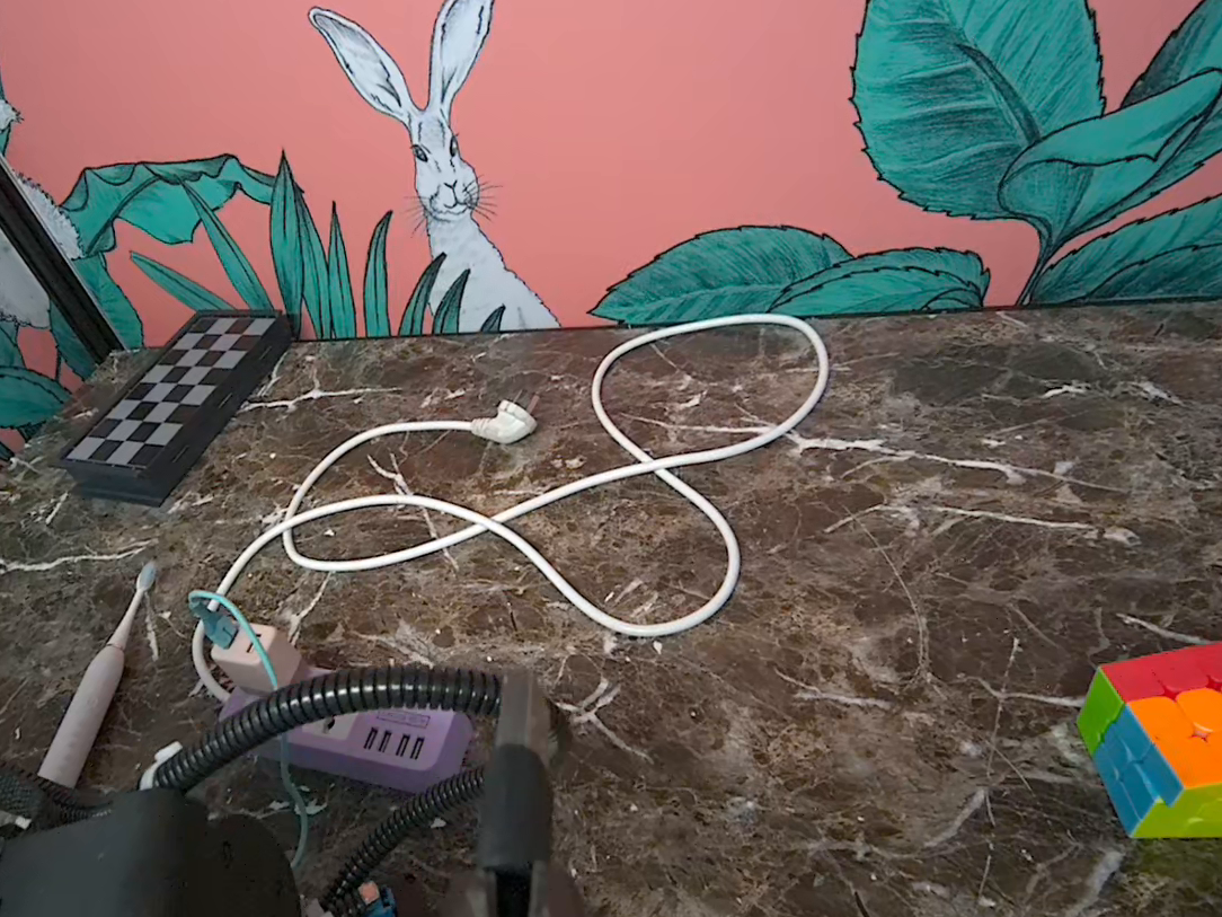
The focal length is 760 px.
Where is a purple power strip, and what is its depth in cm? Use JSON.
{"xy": [403, 751], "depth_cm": 42.9}
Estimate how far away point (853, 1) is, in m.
0.527
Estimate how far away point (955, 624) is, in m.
0.436
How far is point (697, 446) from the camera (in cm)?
57.7
